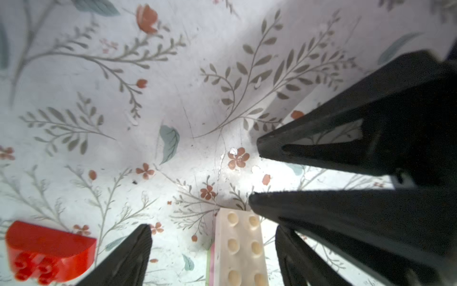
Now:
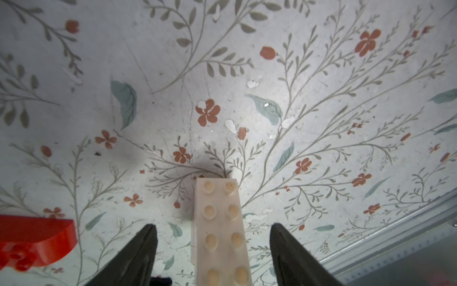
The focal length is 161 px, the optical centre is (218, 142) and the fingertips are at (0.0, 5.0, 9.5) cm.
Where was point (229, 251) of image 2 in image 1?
out of view
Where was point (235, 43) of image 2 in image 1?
[270, 106]
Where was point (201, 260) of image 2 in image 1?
out of view
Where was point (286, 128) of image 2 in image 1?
[308, 179]
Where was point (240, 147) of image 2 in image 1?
[263, 191]
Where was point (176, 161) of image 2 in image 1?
[202, 197]
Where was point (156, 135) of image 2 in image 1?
[189, 172]
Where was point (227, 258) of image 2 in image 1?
out of view
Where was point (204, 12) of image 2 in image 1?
[248, 81]
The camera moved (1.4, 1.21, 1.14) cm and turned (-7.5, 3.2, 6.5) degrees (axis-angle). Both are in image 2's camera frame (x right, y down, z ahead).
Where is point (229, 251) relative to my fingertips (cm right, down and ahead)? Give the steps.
Same point in image 1: out of view, so can't triangulate
Estimated depth ≈ 9.1 cm
Right of the camera ≈ 0.7 cm
Down from the camera ≈ 5.8 cm
From the fingertips = (right, down, depth) − fingertips = (0.7, 5.8, 9.1) − (0.0, 5.0, 9.5) = (0.7, 0.8, -0.4) cm
If I closed now, would that point be between the fingertips? yes
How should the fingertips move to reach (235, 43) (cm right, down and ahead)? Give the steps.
Same point in image 1: (270, 106)
Lens distortion: small, but non-square pixels can throw off triangulation
Estimated depth ≈ 8.4 cm
Right of the camera ≈ 0.9 cm
Down from the camera ≈ -4.8 cm
From the fingertips = (right, down, depth) − fingertips = (0.9, -4.8, 8.4) − (0.0, 5.0, 9.5) = (0.9, -9.8, -1.1) cm
If I closed now, would that point be between the fingertips? no
